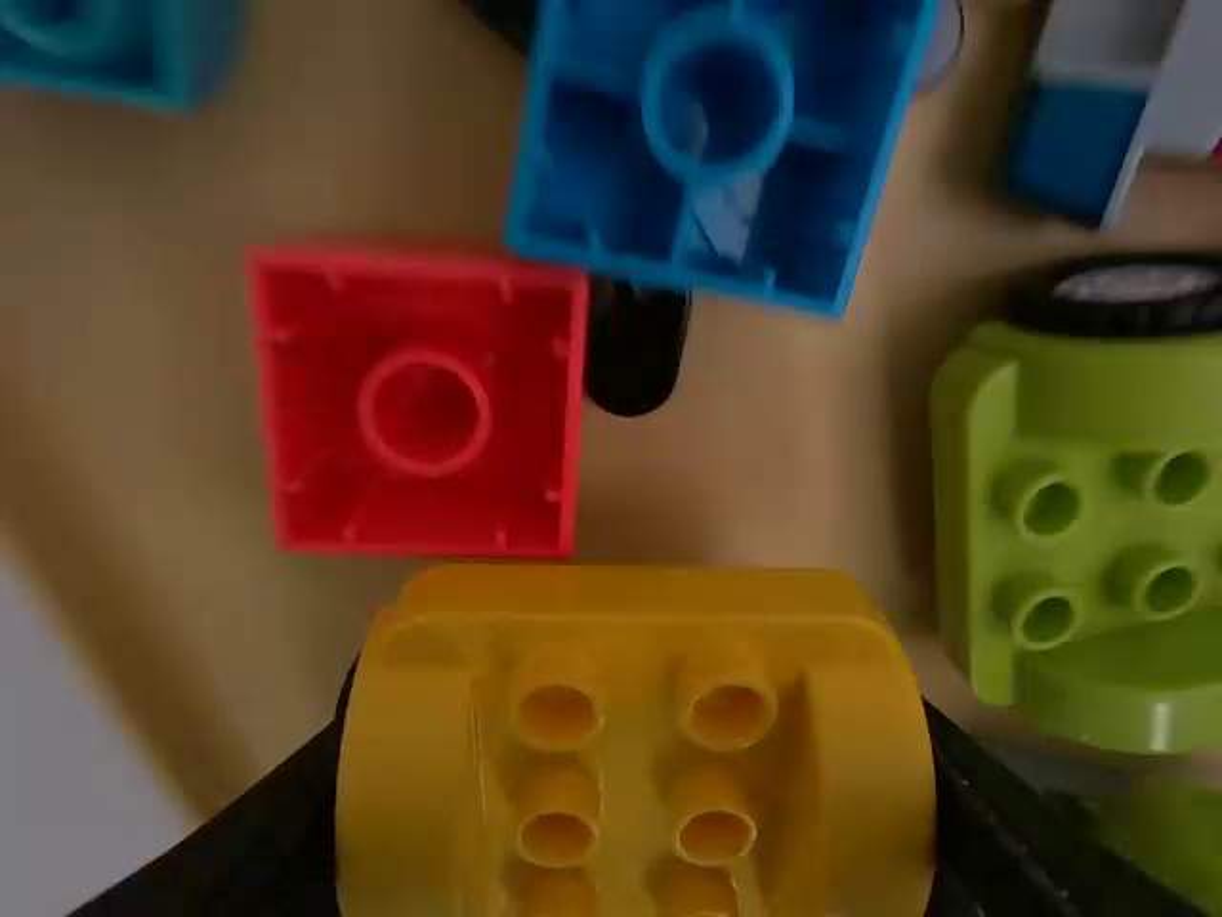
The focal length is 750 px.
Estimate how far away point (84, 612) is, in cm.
11.1
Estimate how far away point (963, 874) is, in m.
0.061
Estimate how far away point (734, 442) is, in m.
0.107
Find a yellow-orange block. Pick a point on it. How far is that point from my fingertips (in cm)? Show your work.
Where the fingertips would meet: pixel (631, 736), depth ≈ 9.5 cm
Yellow-orange block: pixel (579, 740), depth ≈ 7.3 cm
Ahead = object depth - fingertip depth = 7.3 - 9.5 = -2.2 cm
Right of the fingertips ≈ -0.5 cm
Down from the fingertips ≈ -0.8 cm
Total distance = √(ahead² + right² + down²) = √((-2.2)² + (-0.5)² + (-0.8)²) = 2.4 cm
